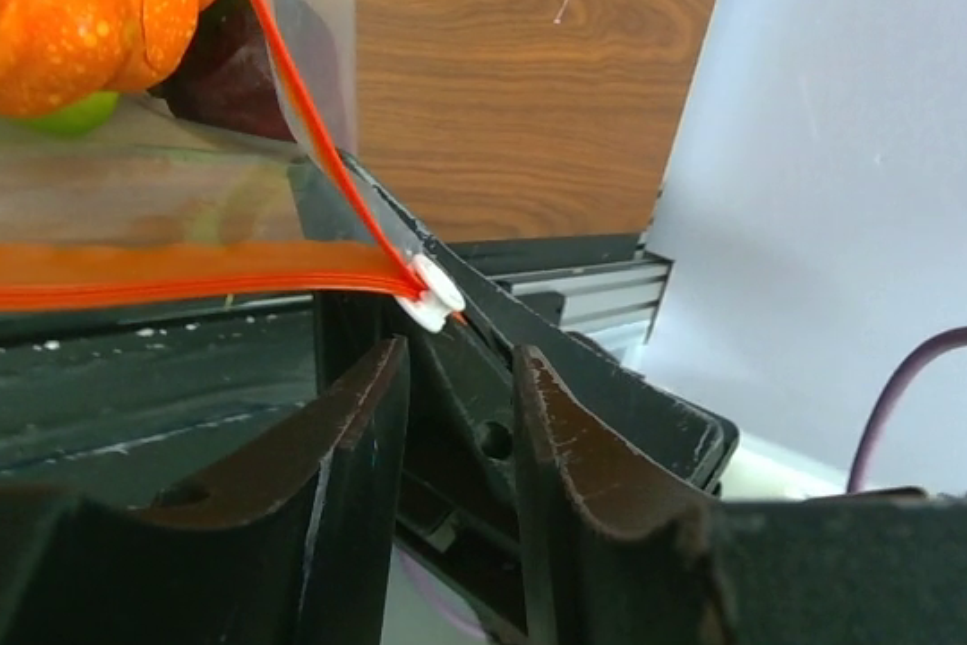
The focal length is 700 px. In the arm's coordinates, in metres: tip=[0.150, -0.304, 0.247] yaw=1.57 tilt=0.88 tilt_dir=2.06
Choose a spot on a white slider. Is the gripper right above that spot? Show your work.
White slider: pixel (439, 291)
Going straight down, the gripper lands at: (63, 126)
Gap right in the image ≈ 0.013 m
Gap up in the image ≈ 0.004 m
Image right, in the arm's axes = (cos(yaw), sin(yaw)) = (cos(1.57), sin(1.57)) = (0.001, 1.000)
Image up, in the arm's axes = (-sin(yaw), cos(yaw)) = (-1.000, 0.001)
Move = gap right × image right + gap up × image up = 0.013 × (0.001, 1.000) + 0.004 × (-1.000, 0.001) = (-0.004, 0.013) m
Goal = tip + move = (0.150, -0.304) + (-0.004, 0.013) = (0.146, -0.291) m
Length of the move = √((-0.004)² + 0.013²) = 0.014 m
Lined up (within 0.02 m)? 0.014 < 0.02, so yes
